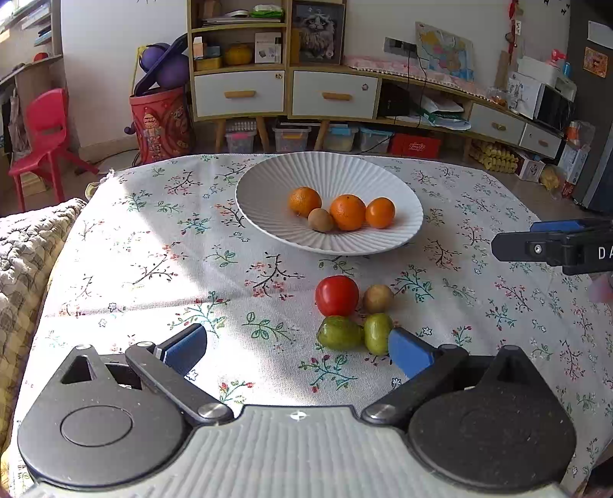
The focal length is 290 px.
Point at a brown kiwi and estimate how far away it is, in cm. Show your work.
Position in the image: (320, 220)
Opposite edges: (308, 220), (333, 220)
Size in the image = 333 - 308 = 25 px
Real size ≈ 2.7 cm
Depth = focal length · real size / size in the image = 290 · 2.7 / 25 = 31.3 cm
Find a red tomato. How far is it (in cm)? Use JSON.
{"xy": [336, 295], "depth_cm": 22.7}
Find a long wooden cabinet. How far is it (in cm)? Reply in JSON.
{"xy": [326, 91], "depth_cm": 102.3}
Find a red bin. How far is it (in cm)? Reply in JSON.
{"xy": [161, 122], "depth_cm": 99.5}
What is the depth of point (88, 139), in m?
1.178
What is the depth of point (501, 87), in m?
1.200
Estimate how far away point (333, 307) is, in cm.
22.6
